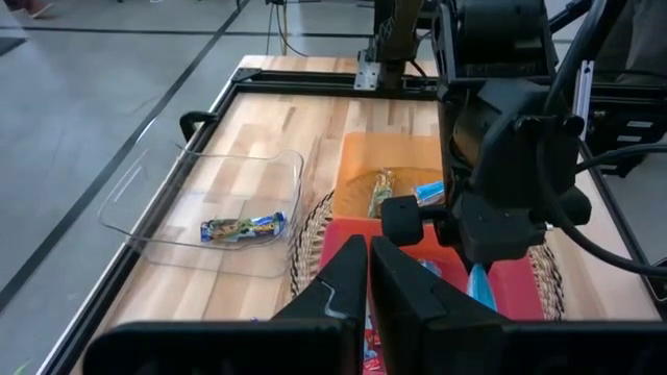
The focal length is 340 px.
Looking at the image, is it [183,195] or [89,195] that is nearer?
[183,195]

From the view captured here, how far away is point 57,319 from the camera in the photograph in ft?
4.383

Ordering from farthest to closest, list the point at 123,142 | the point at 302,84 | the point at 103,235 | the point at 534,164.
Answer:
1. the point at 123,142
2. the point at 103,235
3. the point at 302,84
4. the point at 534,164

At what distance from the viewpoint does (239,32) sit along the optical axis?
301.8 centimetres

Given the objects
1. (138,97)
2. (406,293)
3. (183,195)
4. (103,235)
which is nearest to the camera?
(406,293)

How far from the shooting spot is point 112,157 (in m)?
1.980

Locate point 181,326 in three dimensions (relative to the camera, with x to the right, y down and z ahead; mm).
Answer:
(-16, 14, 35)

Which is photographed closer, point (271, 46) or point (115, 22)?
point (271, 46)

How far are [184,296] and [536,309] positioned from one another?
0.443 metres

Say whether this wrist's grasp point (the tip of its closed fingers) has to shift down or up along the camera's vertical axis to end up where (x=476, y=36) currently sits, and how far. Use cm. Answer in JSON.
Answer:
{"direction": "up", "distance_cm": 13.0}

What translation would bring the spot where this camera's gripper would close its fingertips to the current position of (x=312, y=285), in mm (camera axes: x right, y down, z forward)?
(-15, 1, -38)

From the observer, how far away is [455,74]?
243 millimetres

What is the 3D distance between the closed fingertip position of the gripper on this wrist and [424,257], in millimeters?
380

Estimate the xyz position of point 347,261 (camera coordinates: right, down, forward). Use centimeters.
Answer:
(0.3, 1.8, 8.4)

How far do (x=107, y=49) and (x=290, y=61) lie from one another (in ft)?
9.443

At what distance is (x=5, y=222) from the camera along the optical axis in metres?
1.680

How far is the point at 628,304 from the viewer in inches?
17.13

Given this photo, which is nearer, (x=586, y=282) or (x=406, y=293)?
(x=406, y=293)

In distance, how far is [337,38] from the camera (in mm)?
2865

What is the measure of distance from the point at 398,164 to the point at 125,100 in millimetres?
2459

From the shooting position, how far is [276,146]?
2.204 ft

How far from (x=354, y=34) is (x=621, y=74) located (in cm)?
244.7

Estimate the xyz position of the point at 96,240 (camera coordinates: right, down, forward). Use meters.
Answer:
(-1.142, 0.234, 1.592)

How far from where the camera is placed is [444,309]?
6.1cm

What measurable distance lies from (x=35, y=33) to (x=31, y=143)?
1.800m

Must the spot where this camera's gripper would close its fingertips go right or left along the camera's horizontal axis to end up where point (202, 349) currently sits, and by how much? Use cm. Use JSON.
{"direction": "left", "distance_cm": 2.4}

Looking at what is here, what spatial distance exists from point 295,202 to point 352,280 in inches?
19.84
